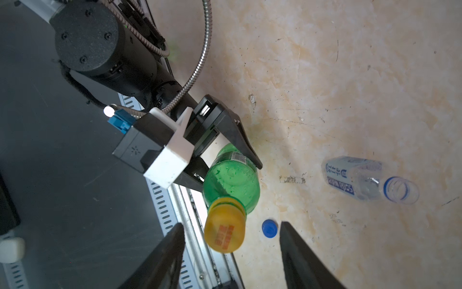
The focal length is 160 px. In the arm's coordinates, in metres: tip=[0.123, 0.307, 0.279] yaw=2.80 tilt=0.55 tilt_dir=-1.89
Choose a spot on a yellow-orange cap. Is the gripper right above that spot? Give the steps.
Yellow-orange cap: at (224, 231)
Where the gripper would land: (233, 220)
Error right in the picture ≈ -0.006 m
Error up in the picture ≈ -0.006 m
Picture right, in the arm's axes = (cos(yaw), sin(yaw)) = (cos(2.80), sin(2.80)) = (-0.942, 0.335)
Picture up, in the arm's axes = (-sin(yaw), cos(yaw)) = (-0.335, -0.942)
Move = error right * picture right + error up * picture up = -0.006 * (-0.942, 0.335) + (-0.006) * (-0.335, -0.942) = (0.008, 0.004) m
Goal = tip + move = (0.123, 0.307) + (0.008, 0.004) = (0.131, 0.311) m
Distance to move = sqrt(0.008^2 + 0.004^2) = 0.009 m
Lined up (within 0.02 m)? 0.009 < 0.02, so yes
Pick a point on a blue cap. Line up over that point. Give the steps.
Blue cap: at (269, 228)
Where the gripper would land: (233, 220)
Error right in the picture ≈ 0.074 m
Error up in the picture ≈ -0.100 m
Picture right, in the arm's axes = (cos(yaw), sin(yaw)) = (cos(2.80), sin(2.80)) = (-0.942, 0.335)
Picture up, in the arm's axes = (-sin(yaw), cos(yaw)) = (-0.335, -0.942)
Move = error right * picture right + error up * picture up = 0.074 * (-0.942, 0.335) + (-0.100) * (-0.335, -0.942) = (-0.036, 0.119) m
Goal = tip + move = (0.123, 0.307) + (-0.036, 0.119) = (0.087, 0.426) m
Distance to move = sqrt((-0.036)^2 + 0.119^2) = 0.124 m
Lined up before the move (within 0.02 m)? 0.124 >= 0.02, so no
